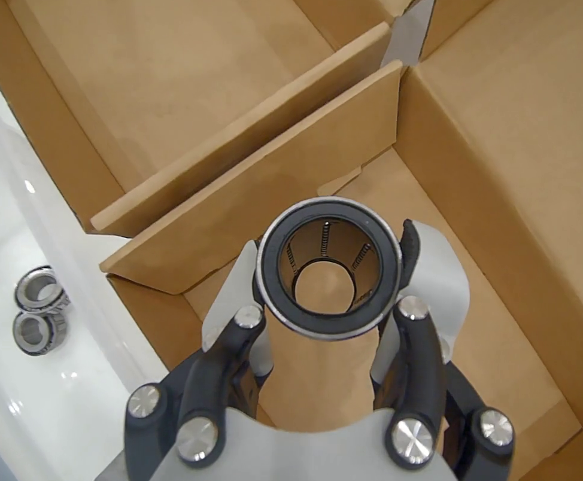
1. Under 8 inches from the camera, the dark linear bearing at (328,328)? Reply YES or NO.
YES
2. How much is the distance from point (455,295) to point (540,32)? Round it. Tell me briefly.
Just about 5 inches.
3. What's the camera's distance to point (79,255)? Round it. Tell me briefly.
6 inches from the camera.
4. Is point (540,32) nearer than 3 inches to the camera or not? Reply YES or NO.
NO
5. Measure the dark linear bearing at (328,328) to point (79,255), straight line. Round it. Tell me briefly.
My estimate is 5 inches.
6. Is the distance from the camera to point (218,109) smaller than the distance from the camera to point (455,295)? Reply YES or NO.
NO
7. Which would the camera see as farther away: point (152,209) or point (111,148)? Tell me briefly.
That would be point (111,148).
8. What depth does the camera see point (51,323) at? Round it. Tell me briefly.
About 9 inches.
